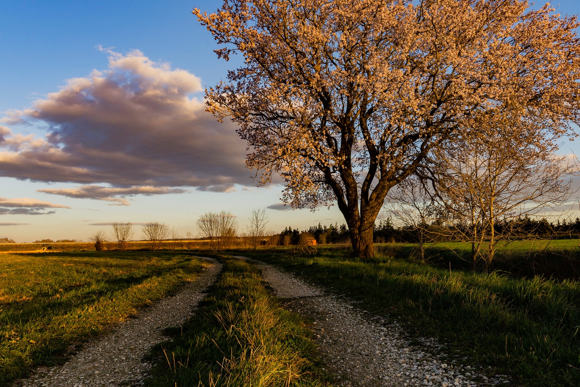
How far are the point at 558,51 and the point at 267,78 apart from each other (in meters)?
14.3

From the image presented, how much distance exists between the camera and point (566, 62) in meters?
17.7

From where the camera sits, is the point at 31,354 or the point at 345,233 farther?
the point at 345,233

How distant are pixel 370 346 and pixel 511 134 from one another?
959cm

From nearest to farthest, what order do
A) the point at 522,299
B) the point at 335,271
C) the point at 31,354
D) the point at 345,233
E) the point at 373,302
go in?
the point at 31,354
the point at 522,299
the point at 373,302
the point at 335,271
the point at 345,233

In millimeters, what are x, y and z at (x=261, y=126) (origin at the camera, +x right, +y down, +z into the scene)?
(-1700, -3872, 20151)

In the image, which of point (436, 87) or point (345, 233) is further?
point (345, 233)

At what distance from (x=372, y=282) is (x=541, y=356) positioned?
23.3 ft

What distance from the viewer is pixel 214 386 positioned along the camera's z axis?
4952 millimetres

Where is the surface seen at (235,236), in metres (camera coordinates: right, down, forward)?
(-9.25, 7.10, 58.08)

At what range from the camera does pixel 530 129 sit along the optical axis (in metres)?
14.5

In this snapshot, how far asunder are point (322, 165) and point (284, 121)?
3.24 metres

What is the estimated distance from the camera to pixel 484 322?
837 cm

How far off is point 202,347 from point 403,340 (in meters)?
4.69

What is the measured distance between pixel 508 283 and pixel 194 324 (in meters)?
9.32

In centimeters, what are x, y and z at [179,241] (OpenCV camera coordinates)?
(-2307, 992, 7180)

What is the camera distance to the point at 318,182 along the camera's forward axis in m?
20.9

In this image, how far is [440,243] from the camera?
14.5 meters

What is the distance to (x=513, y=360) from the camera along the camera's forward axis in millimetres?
6808

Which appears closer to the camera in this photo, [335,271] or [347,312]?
[347,312]

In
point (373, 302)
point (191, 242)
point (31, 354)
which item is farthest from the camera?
point (191, 242)

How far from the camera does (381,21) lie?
58.7ft

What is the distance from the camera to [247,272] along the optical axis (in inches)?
767
